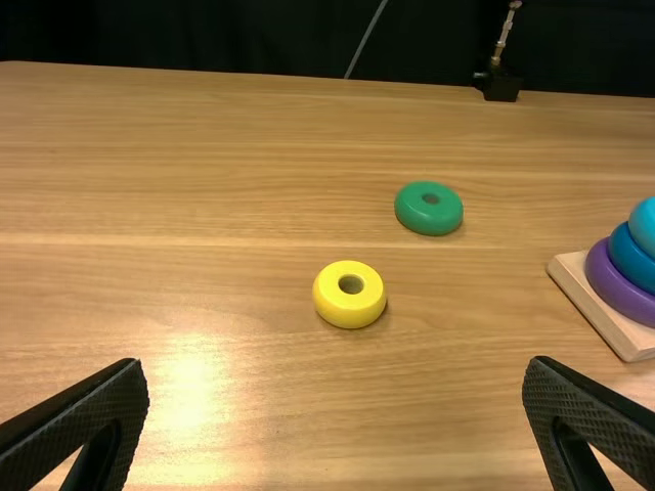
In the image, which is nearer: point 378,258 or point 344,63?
point 378,258

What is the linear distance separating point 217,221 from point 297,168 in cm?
10.6

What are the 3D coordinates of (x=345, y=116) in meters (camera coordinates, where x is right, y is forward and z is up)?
(0.018, 0.486, 0.155)

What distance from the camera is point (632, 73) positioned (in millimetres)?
647

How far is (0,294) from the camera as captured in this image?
256mm

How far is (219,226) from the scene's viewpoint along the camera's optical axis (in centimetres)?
32.0

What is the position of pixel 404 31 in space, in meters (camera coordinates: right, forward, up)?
(0.107, 0.576, 0.308)

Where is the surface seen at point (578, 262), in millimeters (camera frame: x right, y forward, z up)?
(182, 292, -14)

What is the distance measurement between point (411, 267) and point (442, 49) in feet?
1.432

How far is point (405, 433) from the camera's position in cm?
21.0

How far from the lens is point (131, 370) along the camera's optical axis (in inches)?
2.99

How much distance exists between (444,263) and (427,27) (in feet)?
1.401

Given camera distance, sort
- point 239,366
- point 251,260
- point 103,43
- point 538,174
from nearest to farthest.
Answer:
point 239,366, point 251,260, point 538,174, point 103,43

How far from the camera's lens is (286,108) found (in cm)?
49.0

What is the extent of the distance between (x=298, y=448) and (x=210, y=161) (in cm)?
28.3

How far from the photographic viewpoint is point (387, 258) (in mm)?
308

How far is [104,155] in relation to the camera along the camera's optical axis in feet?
1.258

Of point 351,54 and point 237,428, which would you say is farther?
point 351,54

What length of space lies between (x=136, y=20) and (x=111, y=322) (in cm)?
48.9

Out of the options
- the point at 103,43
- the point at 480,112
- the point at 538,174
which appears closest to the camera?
the point at 538,174

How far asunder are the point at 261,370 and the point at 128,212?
185mm

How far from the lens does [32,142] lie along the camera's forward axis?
390 millimetres

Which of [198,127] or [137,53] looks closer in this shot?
[198,127]
